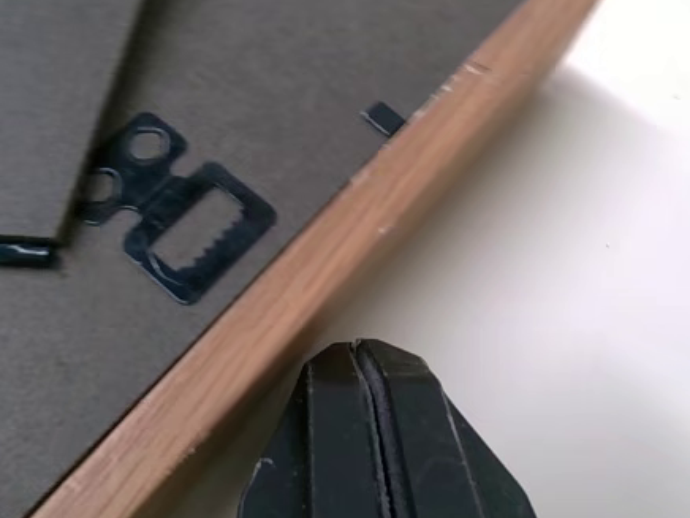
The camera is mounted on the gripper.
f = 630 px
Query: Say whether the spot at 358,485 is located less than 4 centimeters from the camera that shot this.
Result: No.
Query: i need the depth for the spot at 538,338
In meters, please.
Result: About 0.108 meters.
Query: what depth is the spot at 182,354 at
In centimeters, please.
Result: About 8.1 centimeters from the camera.
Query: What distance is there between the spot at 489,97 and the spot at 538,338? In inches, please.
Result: Just about 1.6 inches.
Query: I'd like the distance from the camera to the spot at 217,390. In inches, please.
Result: Roughly 3.1 inches.
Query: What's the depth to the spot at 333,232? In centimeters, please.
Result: The spot at 333,232 sits about 8.9 centimeters away.
